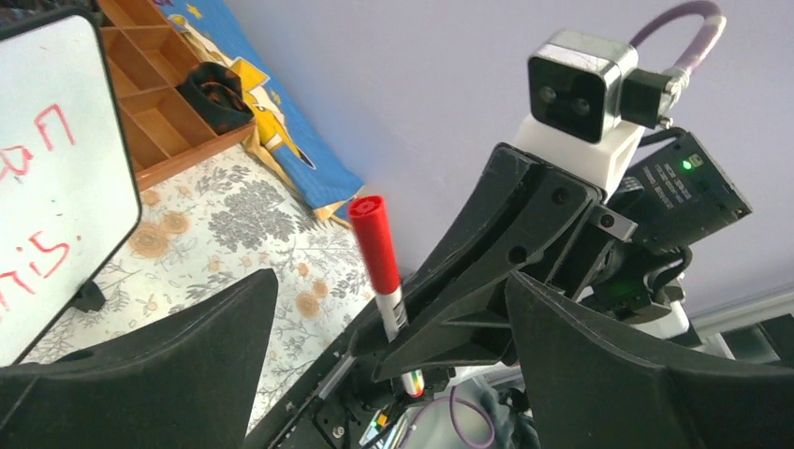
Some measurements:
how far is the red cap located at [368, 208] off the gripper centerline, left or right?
Left: 0.7cm
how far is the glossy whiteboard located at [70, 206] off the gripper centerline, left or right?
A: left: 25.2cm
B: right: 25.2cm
A
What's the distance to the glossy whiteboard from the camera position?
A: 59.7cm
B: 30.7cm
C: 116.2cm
B
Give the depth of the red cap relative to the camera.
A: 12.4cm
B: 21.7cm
A
